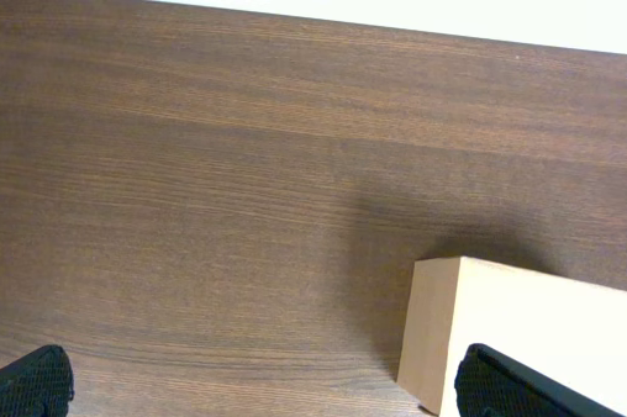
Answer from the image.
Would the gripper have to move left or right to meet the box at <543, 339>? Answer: right
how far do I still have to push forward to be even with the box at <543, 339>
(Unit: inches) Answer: 7
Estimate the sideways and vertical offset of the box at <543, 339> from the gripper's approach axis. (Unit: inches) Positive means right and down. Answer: 9, 7
